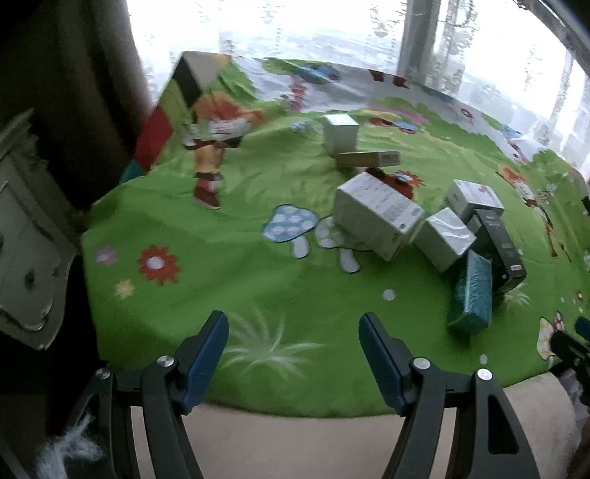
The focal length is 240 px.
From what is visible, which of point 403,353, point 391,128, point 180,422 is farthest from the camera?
point 391,128

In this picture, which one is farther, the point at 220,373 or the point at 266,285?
the point at 266,285

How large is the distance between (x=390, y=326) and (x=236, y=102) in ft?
1.258

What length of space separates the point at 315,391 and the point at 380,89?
57.8 cm

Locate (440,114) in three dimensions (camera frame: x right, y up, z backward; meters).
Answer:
(0.346, 0.305, -0.429)

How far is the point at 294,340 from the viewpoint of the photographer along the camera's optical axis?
0.483ft

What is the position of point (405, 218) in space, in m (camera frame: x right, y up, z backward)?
(0.084, 0.017, -0.167)

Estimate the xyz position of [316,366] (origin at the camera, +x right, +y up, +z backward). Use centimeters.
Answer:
(1.4, -8.3, -13.8)

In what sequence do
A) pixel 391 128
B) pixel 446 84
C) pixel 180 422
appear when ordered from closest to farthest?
pixel 180 422 → pixel 391 128 → pixel 446 84

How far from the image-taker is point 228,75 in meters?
0.323

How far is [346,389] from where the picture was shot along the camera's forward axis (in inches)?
5.07

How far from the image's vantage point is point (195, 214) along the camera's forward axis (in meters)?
0.185

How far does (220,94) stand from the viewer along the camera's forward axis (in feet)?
0.992

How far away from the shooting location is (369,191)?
185mm

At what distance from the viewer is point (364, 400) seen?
124mm

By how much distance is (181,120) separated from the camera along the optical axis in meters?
0.242

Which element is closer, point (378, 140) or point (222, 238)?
point (222, 238)

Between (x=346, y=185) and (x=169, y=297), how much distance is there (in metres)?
0.159

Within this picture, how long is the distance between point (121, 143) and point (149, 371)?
1.559 feet

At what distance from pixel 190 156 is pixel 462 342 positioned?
1.024 ft

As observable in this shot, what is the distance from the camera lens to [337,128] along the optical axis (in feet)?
0.842

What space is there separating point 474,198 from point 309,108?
1.088 ft

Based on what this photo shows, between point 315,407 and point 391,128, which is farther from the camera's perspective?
point 391,128
